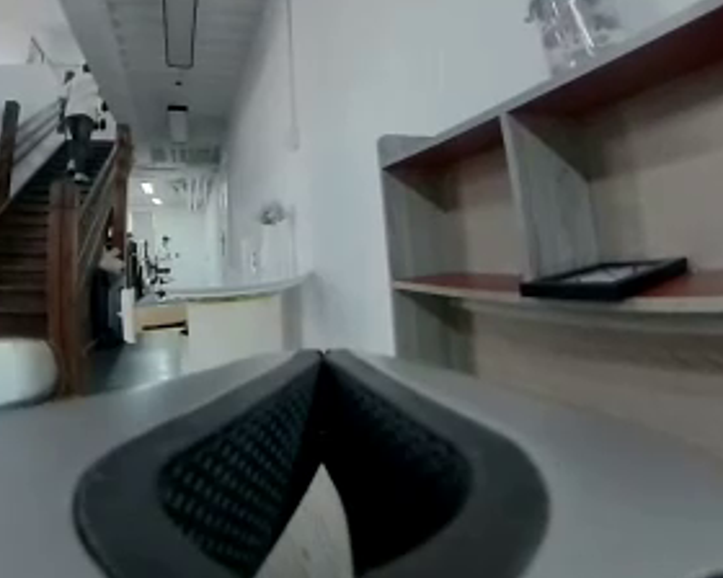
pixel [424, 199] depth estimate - 706mm.
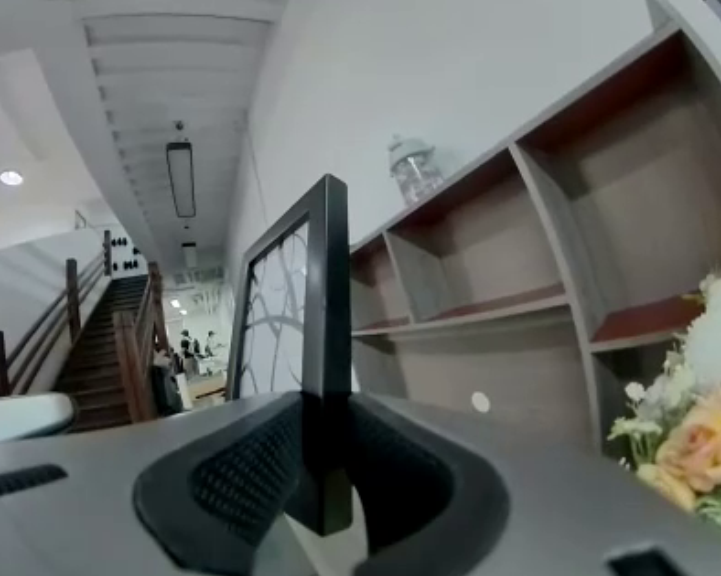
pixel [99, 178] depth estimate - 1585mm.
